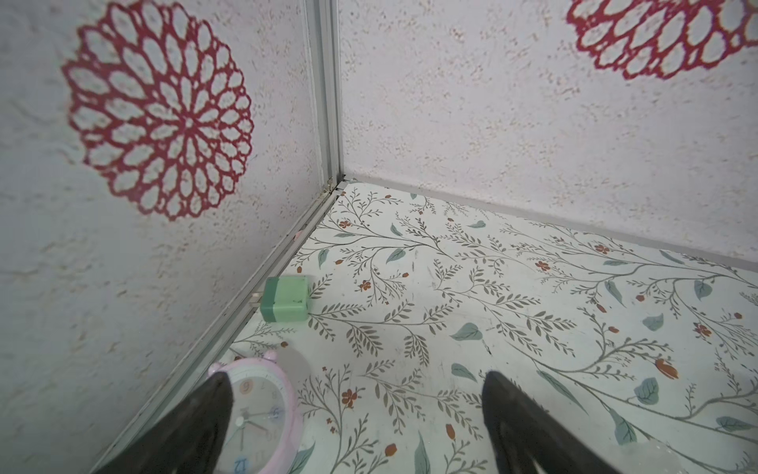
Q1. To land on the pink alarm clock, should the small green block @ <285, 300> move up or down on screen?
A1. down

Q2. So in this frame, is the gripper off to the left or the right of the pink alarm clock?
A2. right

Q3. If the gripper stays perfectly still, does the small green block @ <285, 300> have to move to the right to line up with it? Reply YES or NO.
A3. YES

